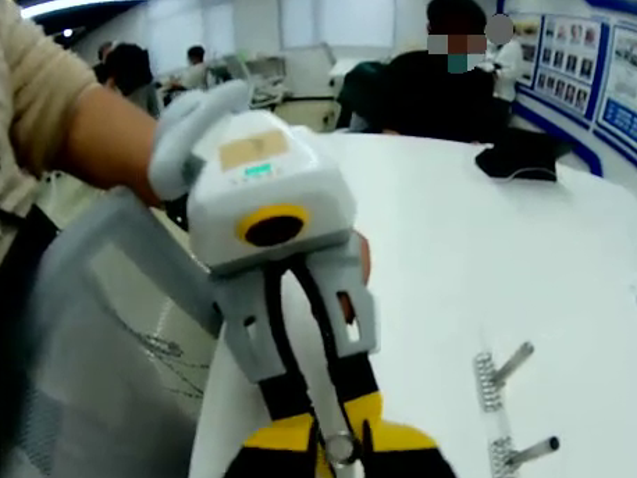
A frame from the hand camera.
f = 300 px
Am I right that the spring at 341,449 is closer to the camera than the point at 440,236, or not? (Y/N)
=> Y.
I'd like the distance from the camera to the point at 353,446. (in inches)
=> Somewhere near 4.7 inches.
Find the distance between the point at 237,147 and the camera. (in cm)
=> 10.2 centimeters from the camera.
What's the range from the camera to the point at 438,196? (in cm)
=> The point at 438,196 sits about 43.2 centimeters away.
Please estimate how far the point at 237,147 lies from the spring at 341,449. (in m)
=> Around 0.145 meters, point to point.
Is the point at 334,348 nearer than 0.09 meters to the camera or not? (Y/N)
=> N.
